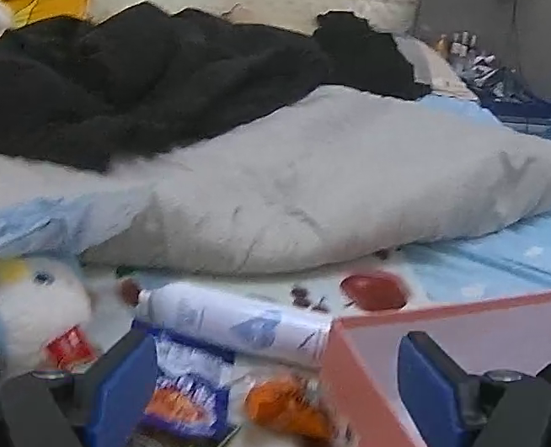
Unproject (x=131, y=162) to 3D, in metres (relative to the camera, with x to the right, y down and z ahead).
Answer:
(-0.199, -0.083, 0.852)

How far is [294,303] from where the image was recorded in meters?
0.77

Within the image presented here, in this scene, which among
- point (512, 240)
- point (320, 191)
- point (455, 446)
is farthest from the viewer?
point (512, 240)

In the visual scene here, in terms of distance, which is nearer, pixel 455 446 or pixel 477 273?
pixel 455 446

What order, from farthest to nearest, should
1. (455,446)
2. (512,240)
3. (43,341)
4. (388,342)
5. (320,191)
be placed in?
1. (512,240)
2. (320,191)
3. (388,342)
4. (43,341)
5. (455,446)

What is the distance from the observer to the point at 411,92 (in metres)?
1.67

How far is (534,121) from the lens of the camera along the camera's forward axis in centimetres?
208.6

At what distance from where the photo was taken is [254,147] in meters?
0.94

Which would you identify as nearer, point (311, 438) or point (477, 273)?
point (311, 438)

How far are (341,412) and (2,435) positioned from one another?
490 mm

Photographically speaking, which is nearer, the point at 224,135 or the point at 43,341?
the point at 43,341

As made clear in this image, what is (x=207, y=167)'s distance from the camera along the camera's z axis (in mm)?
890

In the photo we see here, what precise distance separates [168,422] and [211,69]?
0.67 m

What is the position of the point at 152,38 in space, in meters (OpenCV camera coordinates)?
(-0.207, -0.311, 1.017)

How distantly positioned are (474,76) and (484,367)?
180.6 cm

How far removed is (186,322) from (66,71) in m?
0.49

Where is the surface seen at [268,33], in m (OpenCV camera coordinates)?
(-0.014, -0.375, 1.206)

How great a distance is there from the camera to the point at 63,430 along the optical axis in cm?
8.2

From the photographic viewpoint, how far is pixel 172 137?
36.12 inches

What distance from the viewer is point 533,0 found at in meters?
2.15

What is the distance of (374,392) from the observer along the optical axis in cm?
48.5

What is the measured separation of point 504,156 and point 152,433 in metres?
0.75

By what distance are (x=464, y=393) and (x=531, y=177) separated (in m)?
1.01
